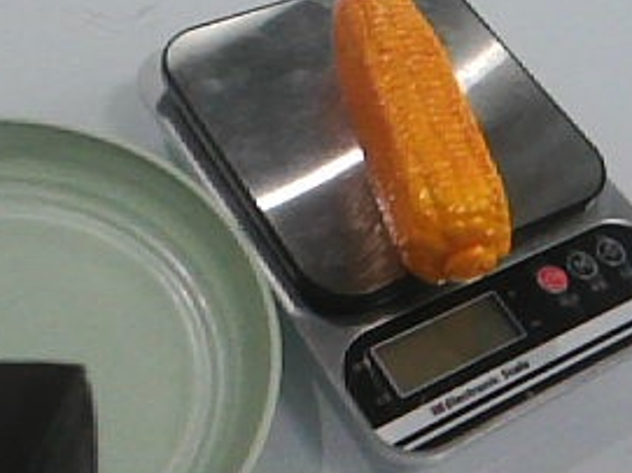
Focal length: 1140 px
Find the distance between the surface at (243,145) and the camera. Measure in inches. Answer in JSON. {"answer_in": 16.6}
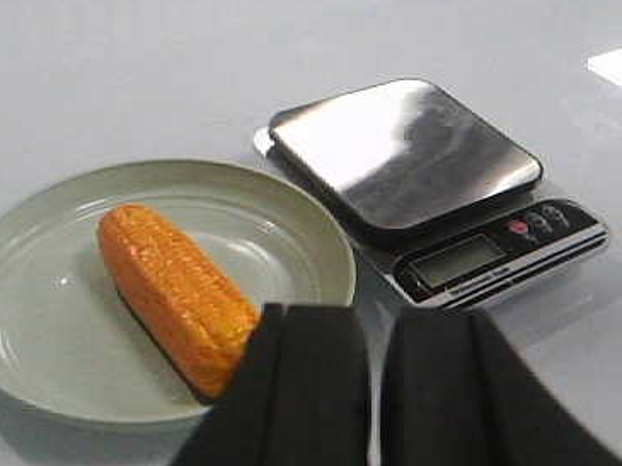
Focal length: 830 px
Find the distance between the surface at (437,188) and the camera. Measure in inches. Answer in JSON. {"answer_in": 19.3}
